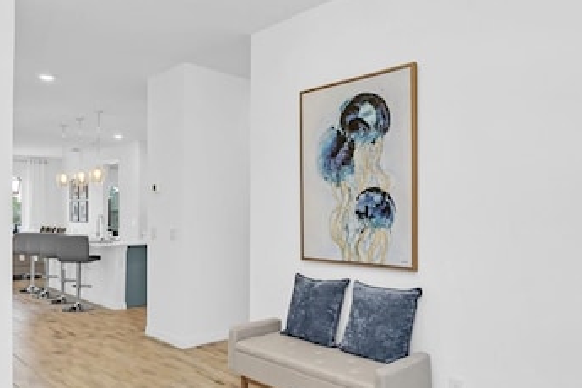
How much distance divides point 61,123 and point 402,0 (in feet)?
21.3

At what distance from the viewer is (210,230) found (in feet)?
15.9

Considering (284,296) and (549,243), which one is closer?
(549,243)

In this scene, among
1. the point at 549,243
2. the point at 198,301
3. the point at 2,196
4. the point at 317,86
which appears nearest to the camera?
the point at 549,243

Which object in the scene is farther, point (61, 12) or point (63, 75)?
point (63, 75)

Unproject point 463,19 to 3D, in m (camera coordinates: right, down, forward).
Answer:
(0.95, -0.96, 2.69)

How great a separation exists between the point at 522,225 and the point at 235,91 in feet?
11.5

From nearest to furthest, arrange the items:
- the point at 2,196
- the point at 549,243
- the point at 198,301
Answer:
1. the point at 549,243
2. the point at 2,196
3. the point at 198,301

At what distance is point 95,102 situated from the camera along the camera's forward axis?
630 centimetres

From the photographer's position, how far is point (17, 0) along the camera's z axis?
3321 millimetres

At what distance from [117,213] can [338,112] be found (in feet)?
27.7

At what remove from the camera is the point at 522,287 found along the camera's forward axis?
7.84ft

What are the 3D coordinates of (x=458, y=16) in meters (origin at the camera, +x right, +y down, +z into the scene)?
(0.93, -0.98, 2.72)

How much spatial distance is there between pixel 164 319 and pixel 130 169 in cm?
547

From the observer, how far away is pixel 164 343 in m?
4.68

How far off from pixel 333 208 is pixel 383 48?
1075 millimetres

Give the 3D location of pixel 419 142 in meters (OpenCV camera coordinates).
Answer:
(0.75, -0.30, 2.84)

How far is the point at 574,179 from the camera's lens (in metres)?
2.25

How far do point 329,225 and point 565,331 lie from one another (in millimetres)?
1510

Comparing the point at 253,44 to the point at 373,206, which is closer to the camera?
the point at 373,206

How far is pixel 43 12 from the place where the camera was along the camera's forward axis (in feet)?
11.6

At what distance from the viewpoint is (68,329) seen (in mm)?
5157

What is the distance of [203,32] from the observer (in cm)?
395
